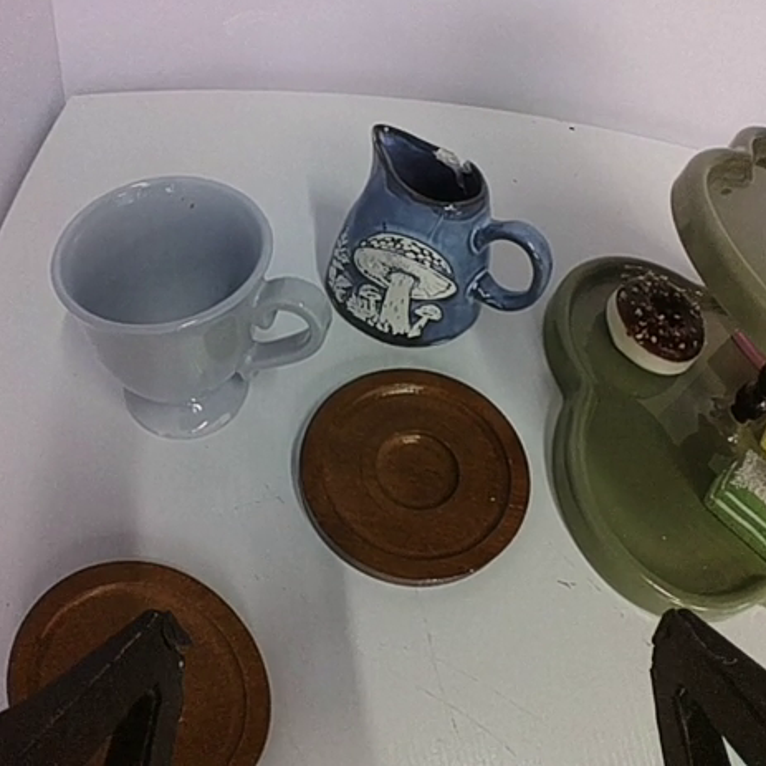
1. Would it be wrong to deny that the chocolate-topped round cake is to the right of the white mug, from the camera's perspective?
yes
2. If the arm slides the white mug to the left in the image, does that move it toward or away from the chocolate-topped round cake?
away from
